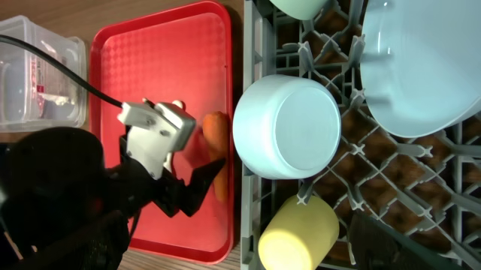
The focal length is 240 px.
Would a coin placed midway between the smooth yellow cup and the orange carrot be on the right of the orange carrot in the photo?
yes

Which way would a fan aimed from the smooth yellow cup at the orange carrot push the air, right or left as seen by the camera?
left

If the robot kept only the right half of the image, would the part of the red tray at pixel (161, 53) still be visible?
no

After a quarter turn clockwise of the image, which of the orange carrot or the smooth yellow cup lies closer to the right edge?
the orange carrot

With two side-by-side cameras at this spot, which would have the smaller pixel offset between views: the smooth yellow cup or the orange carrot?
the orange carrot

Would a camera move just long enough to touch the orange carrot be too short to touch the smooth yellow cup?
no

